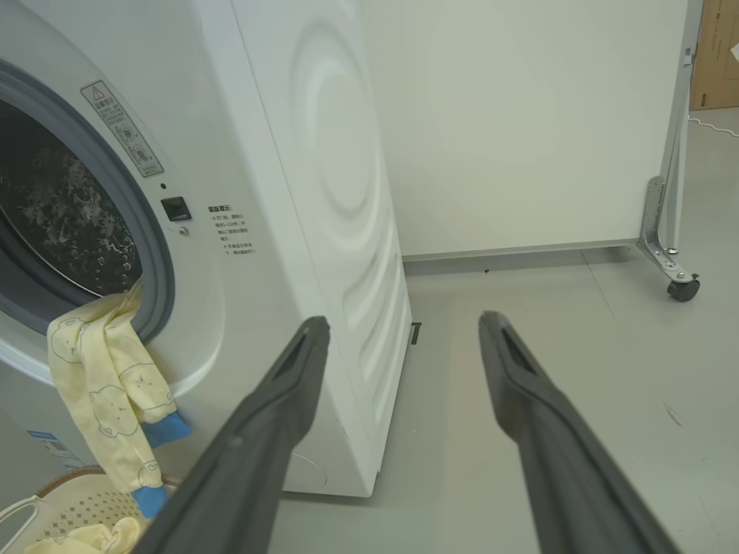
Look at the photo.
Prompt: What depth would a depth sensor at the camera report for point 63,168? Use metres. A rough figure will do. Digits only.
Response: 0.49

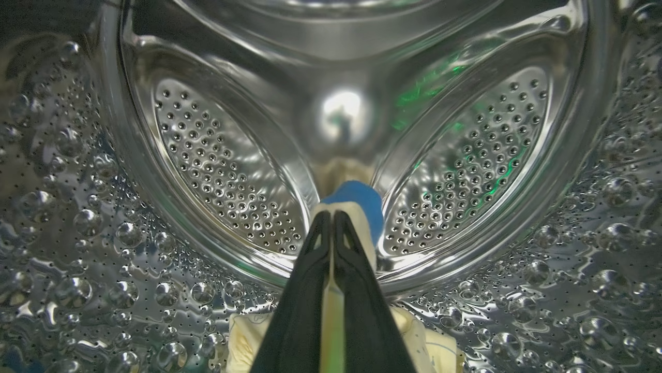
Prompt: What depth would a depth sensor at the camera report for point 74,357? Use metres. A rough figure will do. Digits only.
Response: 0.15

